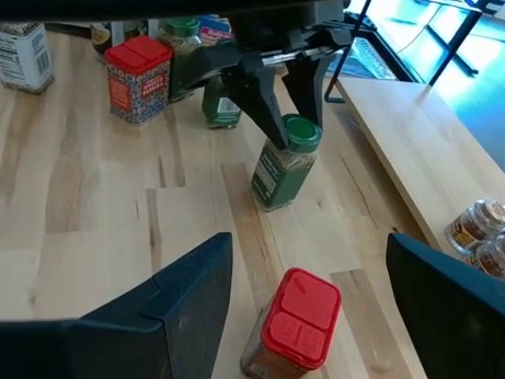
(1) In a straight line, is the green-lidded jar @ column 285, row 164 within 150 millimeters of where the gripper's fingertips are? Return a boolean.
Solution: false
(2) Measured against the cork-topped jar @ column 482, row 222, does the green-lidded jar @ column 285, row 164 sit left or right in the frame?
Solution: left
(3) To put the cork-topped jar @ column 482, row 222 at the green-lidded jar @ column 285, row 164, which way in the frame must it move? Answer with up or down.
Solution: up
